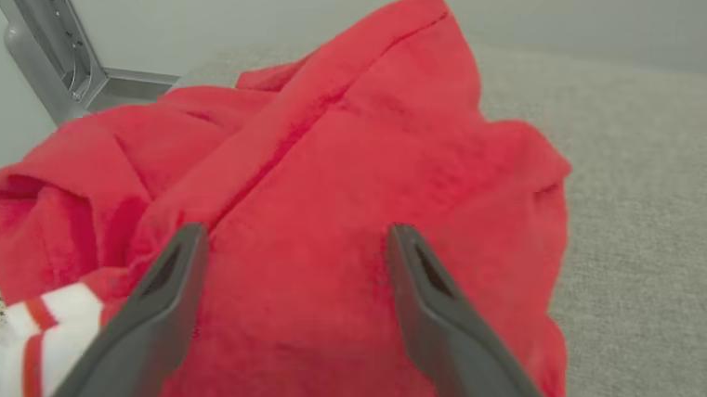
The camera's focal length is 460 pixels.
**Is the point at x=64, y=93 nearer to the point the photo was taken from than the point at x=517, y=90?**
nope

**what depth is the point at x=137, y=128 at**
approximately 13.9 cm

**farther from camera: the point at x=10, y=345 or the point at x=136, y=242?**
the point at x=136, y=242

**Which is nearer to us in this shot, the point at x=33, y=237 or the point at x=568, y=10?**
the point at x=33, y=237

